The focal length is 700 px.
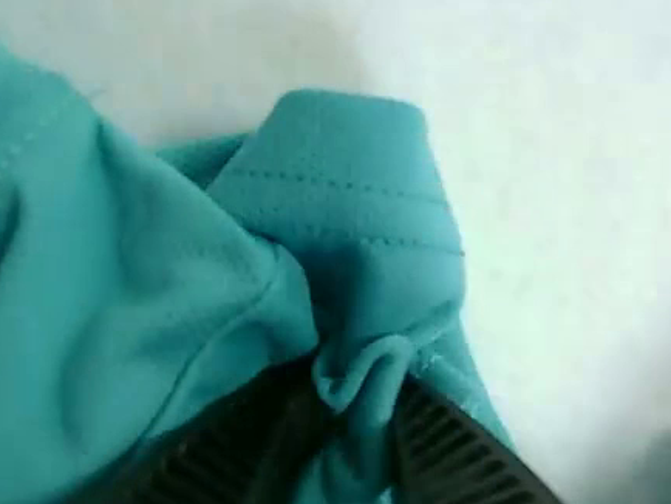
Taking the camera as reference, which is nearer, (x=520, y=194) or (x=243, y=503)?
(x=243, y=503)

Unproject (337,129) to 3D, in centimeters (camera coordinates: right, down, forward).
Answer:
(0.0, -1.9, 10.9)

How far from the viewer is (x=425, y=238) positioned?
0.106m

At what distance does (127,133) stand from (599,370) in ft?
0.317

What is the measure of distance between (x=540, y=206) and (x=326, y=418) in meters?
0.055

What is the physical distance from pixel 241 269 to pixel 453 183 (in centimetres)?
4.3

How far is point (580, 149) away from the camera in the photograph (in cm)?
12.7

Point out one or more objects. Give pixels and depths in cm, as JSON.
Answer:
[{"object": "teal shirt", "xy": [99, 330], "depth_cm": 10.6}]

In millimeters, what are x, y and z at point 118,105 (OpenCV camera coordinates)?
(-36, -24, 121)

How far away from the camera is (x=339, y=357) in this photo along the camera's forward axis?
113mm

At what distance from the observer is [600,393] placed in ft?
0.433

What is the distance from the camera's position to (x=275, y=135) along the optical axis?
111 millimetres

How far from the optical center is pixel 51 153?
105mm

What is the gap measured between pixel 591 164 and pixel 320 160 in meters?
0.053

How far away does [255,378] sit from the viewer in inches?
4.63

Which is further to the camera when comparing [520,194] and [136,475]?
[520,194]

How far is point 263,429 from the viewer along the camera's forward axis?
10.8 cm
